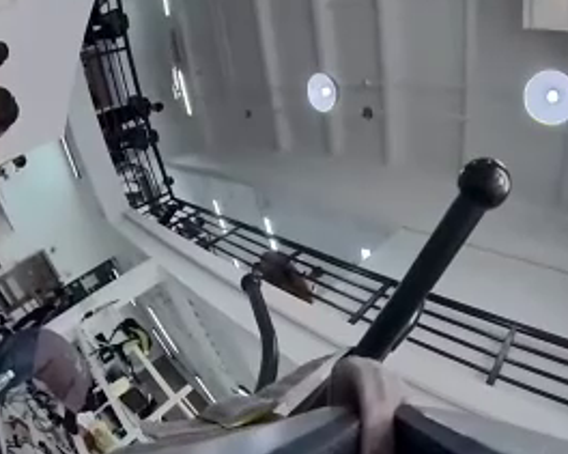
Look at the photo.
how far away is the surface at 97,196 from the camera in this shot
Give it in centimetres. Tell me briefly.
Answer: The range from the camera to the surface at 97,196 is 579.6 cm.
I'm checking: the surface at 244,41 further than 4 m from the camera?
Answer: Yes.
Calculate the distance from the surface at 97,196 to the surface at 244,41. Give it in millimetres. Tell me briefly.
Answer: Measured in 3D, the distance from the surface at 97,196 to the surface at 244,41 is 3991 mm.
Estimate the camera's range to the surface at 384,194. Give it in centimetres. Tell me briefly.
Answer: The z-distance from the camera to the surface at 384,194 is 461.1 cm.
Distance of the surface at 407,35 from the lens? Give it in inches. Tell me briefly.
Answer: The camera is separated from the surface at 407,35 by 155.6 in.
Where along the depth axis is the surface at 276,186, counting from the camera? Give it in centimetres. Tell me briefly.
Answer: Looking through the camera, the surface at 276,186 is about 584.7 cm away.
